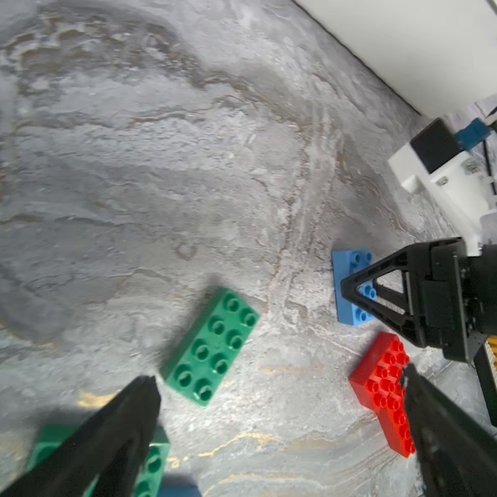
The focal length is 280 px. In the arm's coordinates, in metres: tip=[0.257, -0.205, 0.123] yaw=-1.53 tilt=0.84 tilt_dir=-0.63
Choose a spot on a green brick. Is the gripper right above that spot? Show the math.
Green brick: pixel (212, 346)
Where the gripper would land: (193, 343)
Error right in the picture ≈ 0.012 m
Error up in the picture ≈ -0.003 m
Picture right, in the arm's axes = (cos(yaw), sin(yaw)) = (cos(-1.53), sin(-1.53)) = (0.041, -0.999)
Picture up, in the arm's axes = (-sin(yaw), cos(yaw)) = (0.999, 0.041)
Move = error right × picture right + error up × picture up = 0.012 × (0.041, -0.999) + (-0.003) × (0.999, 0.041) = (-0.003, -0.012) m
New position = tip + move = (0.257, -0.205) + (-0.003, -0.012) = (0.254, -0.217) m
Distance to move = √((-0.003)² + (-0.012)²) = 0.012 m
Lined up (within 0.02 m)? 0.012 < 0.02, so yes
